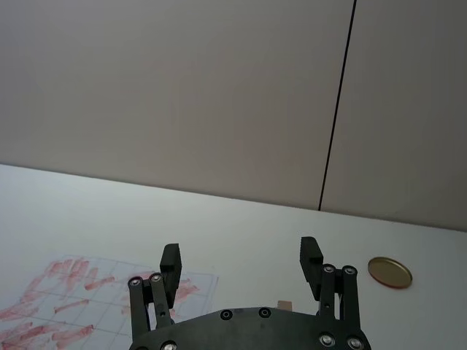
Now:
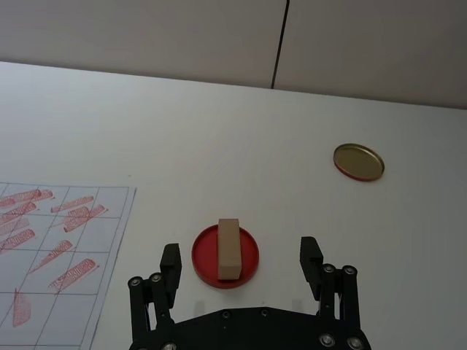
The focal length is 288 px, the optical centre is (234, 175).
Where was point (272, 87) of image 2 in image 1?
[319, 209]
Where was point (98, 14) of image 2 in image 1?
[201, 157]
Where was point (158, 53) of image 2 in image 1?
[236, 182]
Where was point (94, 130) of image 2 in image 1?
[190, 233]
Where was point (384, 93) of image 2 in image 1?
[414, 218]
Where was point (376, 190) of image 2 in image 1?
[406, 297]
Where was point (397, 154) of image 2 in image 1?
[424, 269]
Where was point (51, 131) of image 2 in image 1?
[163, 231]
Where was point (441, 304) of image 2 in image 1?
out of view
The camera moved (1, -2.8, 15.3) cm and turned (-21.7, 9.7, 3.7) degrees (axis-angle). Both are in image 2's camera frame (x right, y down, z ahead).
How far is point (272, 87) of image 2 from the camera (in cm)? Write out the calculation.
Same point in image 1: (319, 209)
Lens distortion: small
With the camera's turn undone = (319, 209) rotated by (21.7, -9.7, -3.7) degrees = (268, 95)
Disparity in y = 95 − 87 = 8 px, too small to triangulate
Depth ≈ 50.0 cm
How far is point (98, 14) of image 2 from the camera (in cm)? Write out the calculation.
Same point in image 1: (201, 157)
Lens distortion: small
With the camera's turn undone = (201, 157) rotated by (21.7, -9.7, -3.7) degrees = (138, 40)
Disparity in x = 138 − 98 = 40 px
Pixels from centre = 138 − 234 = -96 px
Depth = (focal length × move right − pixels from centre × move ahead) ÷ disparity = (288 × 1 − (-96) × 15.3) ÷ 40 = (288 − (-1468.8)) ÷ 40 = 1756.8 ÷ 40 = 43.9 cm
